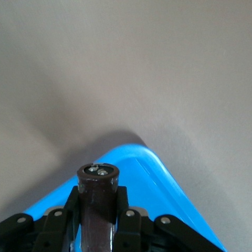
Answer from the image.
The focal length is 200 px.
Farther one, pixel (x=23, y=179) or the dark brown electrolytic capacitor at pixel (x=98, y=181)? pixel (x=23, y=179)
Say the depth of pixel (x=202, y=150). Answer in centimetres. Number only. 25.4
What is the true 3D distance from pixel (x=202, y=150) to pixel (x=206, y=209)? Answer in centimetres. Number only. 8.4
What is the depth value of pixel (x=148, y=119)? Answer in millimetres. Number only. 237
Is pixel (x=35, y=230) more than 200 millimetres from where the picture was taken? no
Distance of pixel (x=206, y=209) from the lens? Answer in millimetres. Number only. 276
